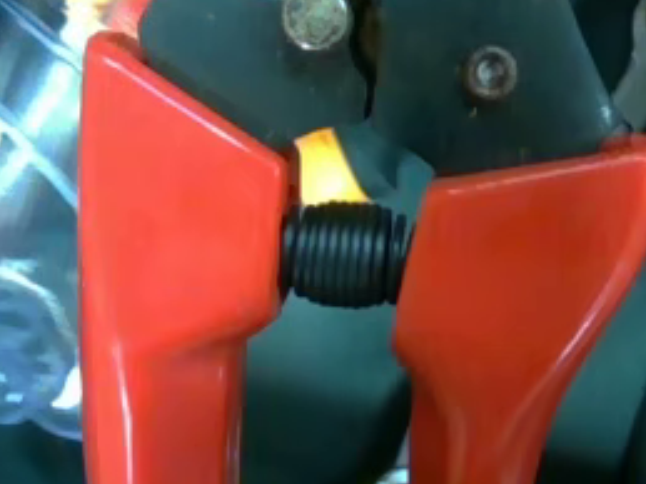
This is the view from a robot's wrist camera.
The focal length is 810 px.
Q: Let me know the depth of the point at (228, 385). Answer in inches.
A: 3.3 in
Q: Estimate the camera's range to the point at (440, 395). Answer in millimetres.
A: 79 mm
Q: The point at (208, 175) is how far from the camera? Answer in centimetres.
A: 7.9 cm
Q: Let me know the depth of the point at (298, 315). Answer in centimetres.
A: 17.0 cm
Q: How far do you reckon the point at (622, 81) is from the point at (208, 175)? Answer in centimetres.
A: 9.8 cm
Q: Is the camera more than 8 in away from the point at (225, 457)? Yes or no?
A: No
